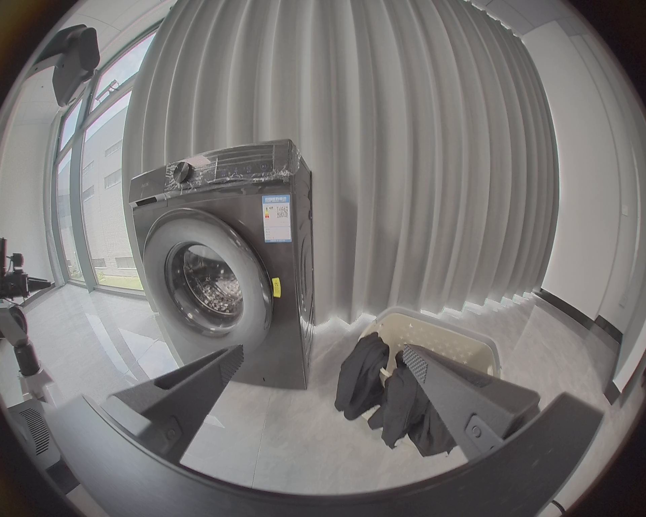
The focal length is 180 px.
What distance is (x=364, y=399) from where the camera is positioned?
0.361 m

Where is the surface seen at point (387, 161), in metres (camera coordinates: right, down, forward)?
(0.316, -0.483, 0.771)

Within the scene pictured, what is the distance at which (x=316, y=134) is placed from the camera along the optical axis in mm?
687

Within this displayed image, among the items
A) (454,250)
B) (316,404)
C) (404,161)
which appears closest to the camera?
(316,404)

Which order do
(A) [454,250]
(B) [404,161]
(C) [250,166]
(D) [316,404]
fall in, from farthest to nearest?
(A) [454,250]
(B) [404,161]
(D) [316,404]
(C) [250,166]

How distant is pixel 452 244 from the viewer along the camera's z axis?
876 mm

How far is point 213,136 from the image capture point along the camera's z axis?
700 mm

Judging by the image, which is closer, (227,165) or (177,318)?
(227,165)

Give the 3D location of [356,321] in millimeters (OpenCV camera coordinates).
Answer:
(203, 390, 1037)

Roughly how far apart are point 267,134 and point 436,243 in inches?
41.55

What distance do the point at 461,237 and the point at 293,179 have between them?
39.66 inches

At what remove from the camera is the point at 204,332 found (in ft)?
1.599

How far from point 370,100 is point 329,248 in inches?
31.08

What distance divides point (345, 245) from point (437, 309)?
0.766 metres

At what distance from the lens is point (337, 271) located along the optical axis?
0.955 metres

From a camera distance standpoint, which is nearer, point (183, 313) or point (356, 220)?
point (183, 313)

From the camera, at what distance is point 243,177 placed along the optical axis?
0.356 m

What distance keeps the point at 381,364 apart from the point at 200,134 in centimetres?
121.0

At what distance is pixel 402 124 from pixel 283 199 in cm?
74.7

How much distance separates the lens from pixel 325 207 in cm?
81.3

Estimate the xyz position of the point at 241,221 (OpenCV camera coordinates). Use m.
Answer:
(-0.200, -0.088, 0.396)

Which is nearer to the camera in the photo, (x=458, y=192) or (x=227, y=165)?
(x=227, y=165)

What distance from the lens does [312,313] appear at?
0.837 metres
